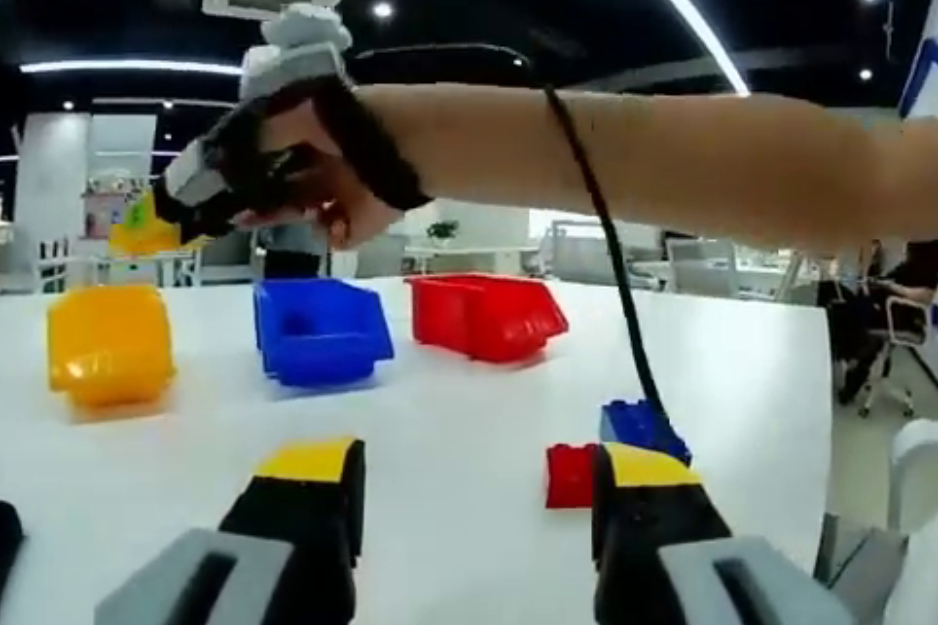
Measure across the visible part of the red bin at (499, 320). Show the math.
Actual span ≈ 18.1 cm
Edges: (413, 319), (563, 319)
Span in pixels = 563 - 413 = 150 px
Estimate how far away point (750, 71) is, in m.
3.20
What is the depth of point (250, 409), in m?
0.27
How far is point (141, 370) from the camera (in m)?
0.24
